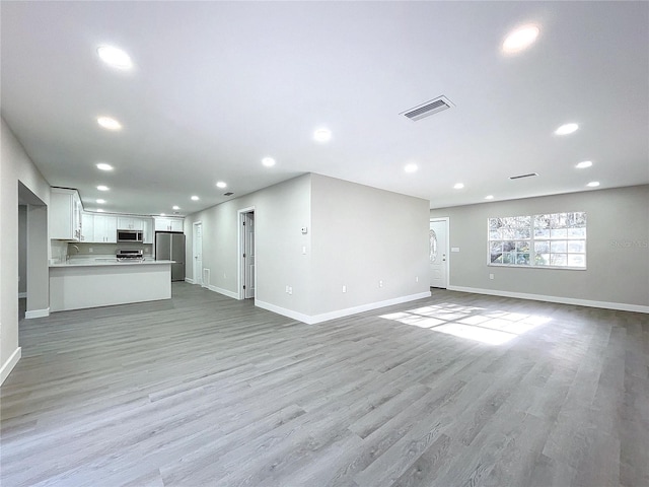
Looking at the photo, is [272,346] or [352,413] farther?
[272,346]

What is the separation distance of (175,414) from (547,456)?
255 centimetres

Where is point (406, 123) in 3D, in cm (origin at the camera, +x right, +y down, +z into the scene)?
(83, -122, 281)

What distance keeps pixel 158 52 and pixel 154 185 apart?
4.43 meters

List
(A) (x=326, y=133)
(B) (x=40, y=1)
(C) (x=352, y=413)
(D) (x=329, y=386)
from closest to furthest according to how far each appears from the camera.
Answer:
(B) (x=40, y=1)
(C) (x=352, y=413)
(D) (x=329, y=386)
(A) (x=326, y=133)

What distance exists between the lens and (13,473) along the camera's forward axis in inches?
61.6

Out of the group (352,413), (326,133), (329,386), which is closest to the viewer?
(352,413)

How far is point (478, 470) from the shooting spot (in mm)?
1589

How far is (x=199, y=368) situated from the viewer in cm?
292

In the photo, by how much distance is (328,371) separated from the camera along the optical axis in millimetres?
2836

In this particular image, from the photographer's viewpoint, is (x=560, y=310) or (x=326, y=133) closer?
(x=326, y=133)

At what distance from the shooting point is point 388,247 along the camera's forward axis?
6074mm

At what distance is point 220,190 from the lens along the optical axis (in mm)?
6031

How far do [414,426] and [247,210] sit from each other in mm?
5553

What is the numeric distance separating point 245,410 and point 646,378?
3.83 meters

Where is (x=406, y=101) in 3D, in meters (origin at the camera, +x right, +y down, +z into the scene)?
(0.71, -1.23, 2.40)

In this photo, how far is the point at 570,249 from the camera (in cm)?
637

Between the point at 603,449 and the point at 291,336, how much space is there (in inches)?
124

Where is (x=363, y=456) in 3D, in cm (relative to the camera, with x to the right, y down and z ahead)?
(24, 130, 169)

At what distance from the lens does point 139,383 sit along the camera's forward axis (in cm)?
261

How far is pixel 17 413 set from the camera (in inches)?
84.0

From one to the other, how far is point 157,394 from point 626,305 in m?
8.30

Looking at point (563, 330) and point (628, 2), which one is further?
point (563, 330)
